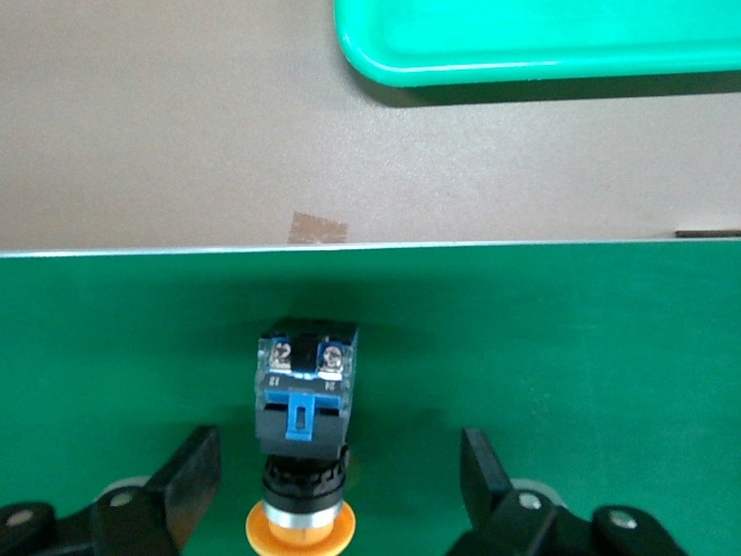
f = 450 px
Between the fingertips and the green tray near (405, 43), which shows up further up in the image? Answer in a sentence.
The green tray near (405, 43) is further up in the image.
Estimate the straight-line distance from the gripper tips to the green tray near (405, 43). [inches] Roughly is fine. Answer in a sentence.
The green tray near (405, 43) is 7 in away.
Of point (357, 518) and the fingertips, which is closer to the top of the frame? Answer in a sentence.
The fingertips are closer to the top edge than point (357, 518).
